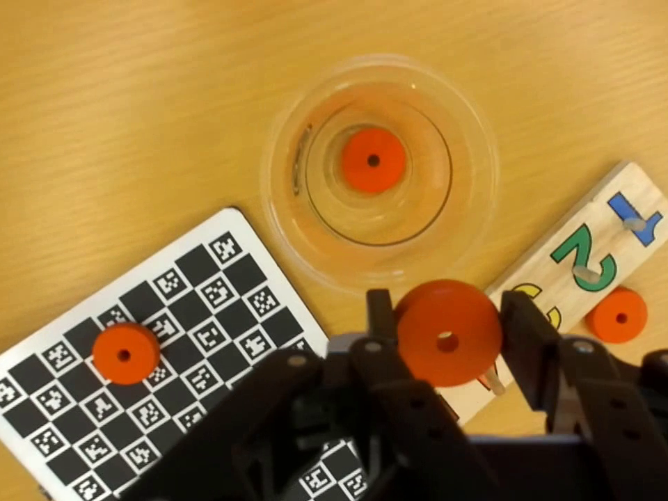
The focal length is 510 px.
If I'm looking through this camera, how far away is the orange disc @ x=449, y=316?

0.160 m

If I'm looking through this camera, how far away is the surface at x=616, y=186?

0.296 m

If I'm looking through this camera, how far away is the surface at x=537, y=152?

0.303 m

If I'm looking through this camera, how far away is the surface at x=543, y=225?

0.313 m

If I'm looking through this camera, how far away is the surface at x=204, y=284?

0.311 m

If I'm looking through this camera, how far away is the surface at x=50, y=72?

0.295 m

